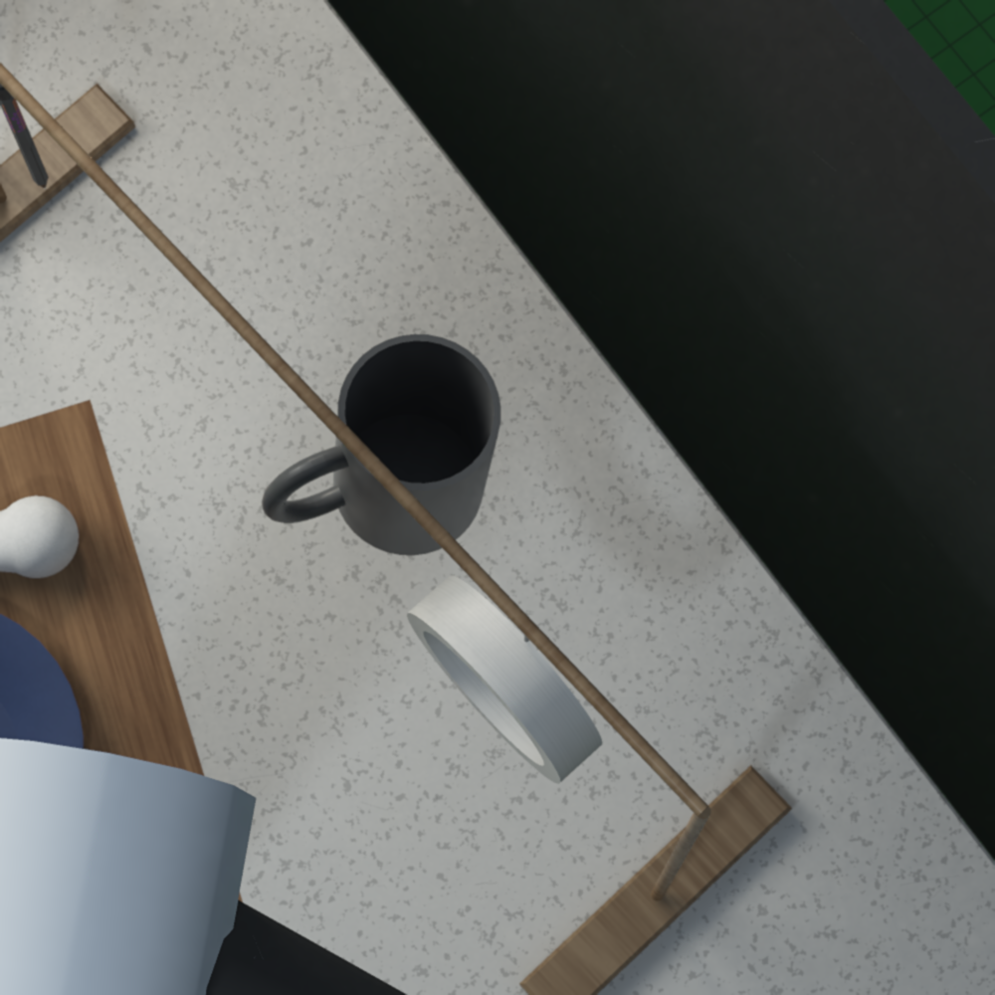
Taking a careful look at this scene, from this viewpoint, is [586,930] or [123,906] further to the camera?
[586,930]

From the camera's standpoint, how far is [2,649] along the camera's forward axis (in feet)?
4.82

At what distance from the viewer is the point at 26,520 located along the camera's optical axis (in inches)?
57.36

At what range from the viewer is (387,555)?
149.6 cm

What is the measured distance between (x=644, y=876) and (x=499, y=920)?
0.08 metres

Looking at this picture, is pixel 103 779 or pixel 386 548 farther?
pixel 386 548

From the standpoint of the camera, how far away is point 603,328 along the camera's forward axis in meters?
2.13

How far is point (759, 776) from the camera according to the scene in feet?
4.79

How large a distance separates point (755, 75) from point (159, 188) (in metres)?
0.32

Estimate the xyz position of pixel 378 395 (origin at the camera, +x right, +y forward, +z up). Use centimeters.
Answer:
(-5.2, 126.4, 4.5)

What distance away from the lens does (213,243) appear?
5.040 feet

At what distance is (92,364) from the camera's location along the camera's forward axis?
152.0cm

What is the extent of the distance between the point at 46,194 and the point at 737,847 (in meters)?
0.50

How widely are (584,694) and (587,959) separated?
1.064 feet

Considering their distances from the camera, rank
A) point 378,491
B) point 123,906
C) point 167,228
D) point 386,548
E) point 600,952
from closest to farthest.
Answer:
1. point 123,906
2. point 378,491
3. point 386,548
4. point 600,952
5. point 167,228

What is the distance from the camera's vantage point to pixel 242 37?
5.132 feet

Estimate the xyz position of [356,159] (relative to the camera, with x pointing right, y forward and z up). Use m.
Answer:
(-0.075, 1.548, 0.181)
